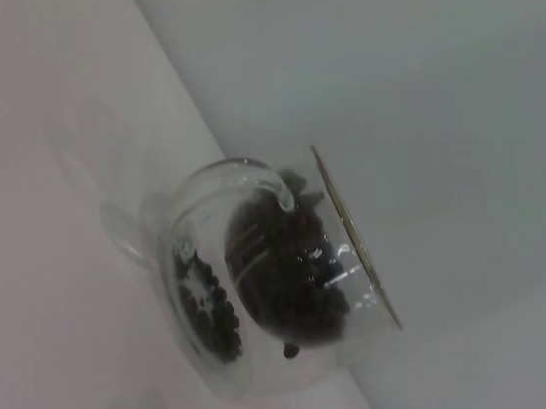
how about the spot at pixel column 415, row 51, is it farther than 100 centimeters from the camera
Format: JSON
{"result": false}
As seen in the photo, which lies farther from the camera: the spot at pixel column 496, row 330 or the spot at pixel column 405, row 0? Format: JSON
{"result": "spot at pixel column 496, row 330"}
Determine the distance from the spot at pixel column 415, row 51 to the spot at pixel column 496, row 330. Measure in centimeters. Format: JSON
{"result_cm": 29.8}
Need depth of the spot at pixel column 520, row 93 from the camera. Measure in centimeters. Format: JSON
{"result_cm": 50.6}
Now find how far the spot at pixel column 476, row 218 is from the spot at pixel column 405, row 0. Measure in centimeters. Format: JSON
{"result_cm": 21.1}
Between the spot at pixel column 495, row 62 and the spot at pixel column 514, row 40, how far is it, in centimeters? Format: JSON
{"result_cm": 2.2}
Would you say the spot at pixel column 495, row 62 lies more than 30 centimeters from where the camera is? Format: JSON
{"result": true}
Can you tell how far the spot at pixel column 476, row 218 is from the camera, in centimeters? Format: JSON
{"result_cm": 55.7}
